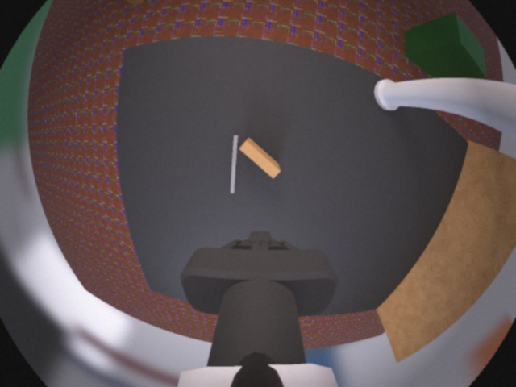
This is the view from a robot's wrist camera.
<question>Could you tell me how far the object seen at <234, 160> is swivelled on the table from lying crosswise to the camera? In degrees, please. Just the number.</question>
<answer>84</answer>
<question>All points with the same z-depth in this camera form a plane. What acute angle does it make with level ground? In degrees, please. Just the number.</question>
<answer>24</answer>
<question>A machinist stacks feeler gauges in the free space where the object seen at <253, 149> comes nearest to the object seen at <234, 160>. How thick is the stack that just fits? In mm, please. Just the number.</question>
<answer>12</answer>
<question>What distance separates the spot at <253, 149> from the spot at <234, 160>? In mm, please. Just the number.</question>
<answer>85</answer>
